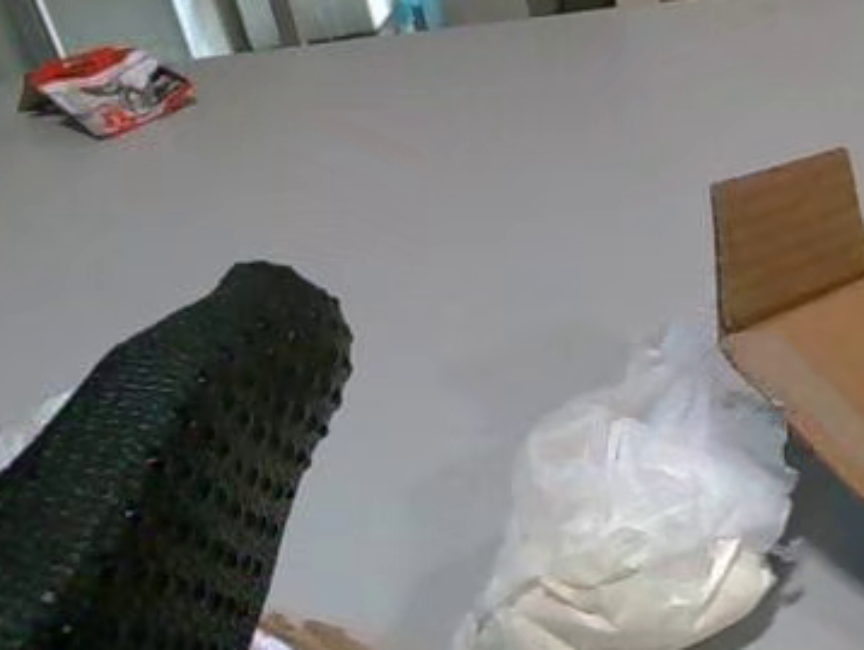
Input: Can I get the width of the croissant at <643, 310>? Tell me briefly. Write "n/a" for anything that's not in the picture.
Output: n/a
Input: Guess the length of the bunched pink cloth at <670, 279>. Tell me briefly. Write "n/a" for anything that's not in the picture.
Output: n/a
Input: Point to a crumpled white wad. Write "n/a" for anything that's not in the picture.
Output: <631, 544>
